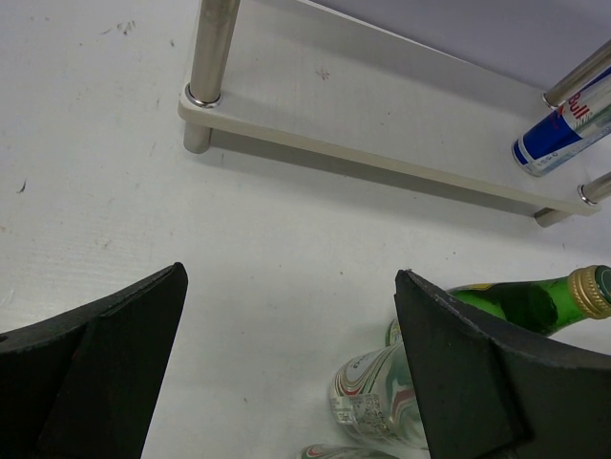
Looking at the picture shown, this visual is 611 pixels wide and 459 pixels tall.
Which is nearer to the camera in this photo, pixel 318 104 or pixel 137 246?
pixel 137 246

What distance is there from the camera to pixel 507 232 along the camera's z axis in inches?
18.56

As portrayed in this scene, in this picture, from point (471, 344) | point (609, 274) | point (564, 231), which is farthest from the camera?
point (564, 231)

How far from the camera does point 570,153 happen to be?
0.394 metres

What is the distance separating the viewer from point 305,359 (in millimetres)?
314

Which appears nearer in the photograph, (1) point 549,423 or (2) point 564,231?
(1) point 549,423

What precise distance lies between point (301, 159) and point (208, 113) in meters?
0.126

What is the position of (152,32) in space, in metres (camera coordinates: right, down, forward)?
(-0.167, -0.219, 0.408)

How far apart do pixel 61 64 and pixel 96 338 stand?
1.219 feet

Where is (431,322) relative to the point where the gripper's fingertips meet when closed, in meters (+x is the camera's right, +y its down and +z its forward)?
(0.043, 0.009, -0.041)

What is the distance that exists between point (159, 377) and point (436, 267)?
342 mm

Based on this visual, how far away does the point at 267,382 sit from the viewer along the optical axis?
0.969 feet

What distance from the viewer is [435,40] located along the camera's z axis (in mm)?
592

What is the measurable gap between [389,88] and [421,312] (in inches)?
13.59

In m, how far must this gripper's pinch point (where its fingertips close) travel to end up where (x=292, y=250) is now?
0.204

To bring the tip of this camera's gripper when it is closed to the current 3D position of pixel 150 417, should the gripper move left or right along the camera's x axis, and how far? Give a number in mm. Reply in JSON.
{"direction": "left", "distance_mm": 43}

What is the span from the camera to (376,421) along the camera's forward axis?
9.40 inches

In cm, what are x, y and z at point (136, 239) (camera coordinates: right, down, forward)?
(-13.8, 0.6, 30.8)

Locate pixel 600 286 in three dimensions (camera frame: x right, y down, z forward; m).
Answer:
(0.156, 0.029, 0.195)

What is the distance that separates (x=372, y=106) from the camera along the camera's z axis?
0.383 meters

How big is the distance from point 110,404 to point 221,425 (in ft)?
0.666

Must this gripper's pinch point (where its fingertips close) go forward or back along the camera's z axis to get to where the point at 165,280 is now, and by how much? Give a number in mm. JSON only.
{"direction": "back", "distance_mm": 21}

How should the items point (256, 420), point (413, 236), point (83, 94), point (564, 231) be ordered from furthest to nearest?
point (564, 231) → point (413, 236) → point (83, 94) → point (256, 420)

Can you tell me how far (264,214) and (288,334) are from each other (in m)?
0.114

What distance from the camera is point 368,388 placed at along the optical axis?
0.808 feet

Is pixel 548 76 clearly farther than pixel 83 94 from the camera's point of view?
Yes

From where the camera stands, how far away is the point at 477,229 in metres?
0.455
